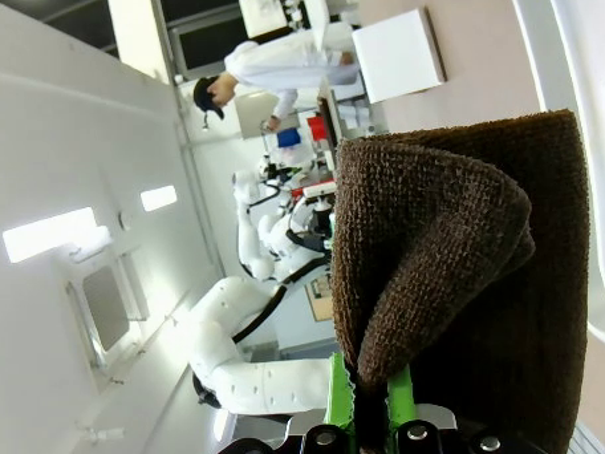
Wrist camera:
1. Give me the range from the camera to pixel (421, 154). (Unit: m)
Pixel (421, 154) sits about 0.12 metres away.
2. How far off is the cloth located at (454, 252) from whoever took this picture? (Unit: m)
I'd estimate 0.12 metres.
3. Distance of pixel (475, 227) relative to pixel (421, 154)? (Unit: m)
~0.02 metres
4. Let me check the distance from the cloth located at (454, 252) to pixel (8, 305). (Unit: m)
2.33 metres or so.
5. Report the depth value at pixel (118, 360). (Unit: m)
Maybe 2.89 metres.
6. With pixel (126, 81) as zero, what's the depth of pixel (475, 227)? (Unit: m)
That's about -4.21 metres.
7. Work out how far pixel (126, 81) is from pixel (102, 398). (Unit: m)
Straight line: 3.05 metres.
